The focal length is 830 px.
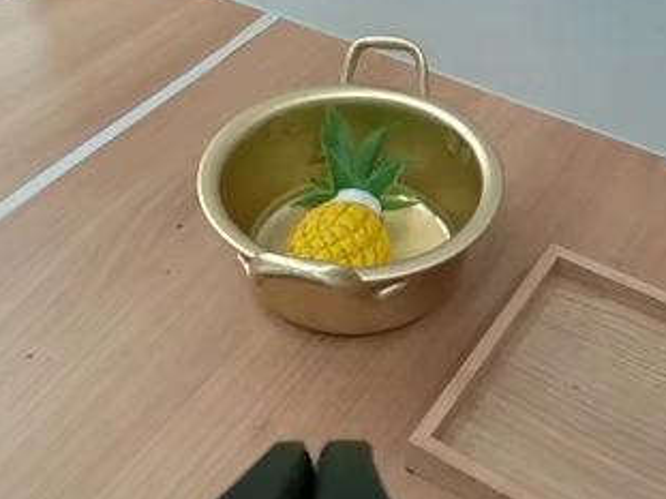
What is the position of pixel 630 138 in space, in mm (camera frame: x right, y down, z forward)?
(214, -80, 579)

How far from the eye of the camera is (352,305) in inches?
16.80

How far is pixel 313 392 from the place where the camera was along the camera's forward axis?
0.440 metres

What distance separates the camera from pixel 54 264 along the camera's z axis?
1.688 feet

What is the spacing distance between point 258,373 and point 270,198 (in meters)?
0.123

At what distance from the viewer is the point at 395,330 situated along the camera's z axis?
18.42 inches

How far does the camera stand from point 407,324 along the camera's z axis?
18.54 inches

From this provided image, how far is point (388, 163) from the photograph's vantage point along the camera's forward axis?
1.599ft

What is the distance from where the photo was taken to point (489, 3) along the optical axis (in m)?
0.581

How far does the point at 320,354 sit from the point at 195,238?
0.121 metres

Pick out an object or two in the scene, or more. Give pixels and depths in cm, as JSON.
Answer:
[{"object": "rectangular wooden tray", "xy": [664, 461], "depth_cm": 39.2}, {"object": "golden pot", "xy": [347, 213], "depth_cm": 45.8}]

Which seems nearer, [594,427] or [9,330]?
[594,427]

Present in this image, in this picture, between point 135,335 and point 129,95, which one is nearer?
point 135,335

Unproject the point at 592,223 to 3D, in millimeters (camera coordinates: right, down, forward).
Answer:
(168, -17, 524)

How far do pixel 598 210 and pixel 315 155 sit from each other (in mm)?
188

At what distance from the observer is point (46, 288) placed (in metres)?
0.500

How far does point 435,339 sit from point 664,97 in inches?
9.47

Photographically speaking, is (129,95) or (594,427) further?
(129,95)
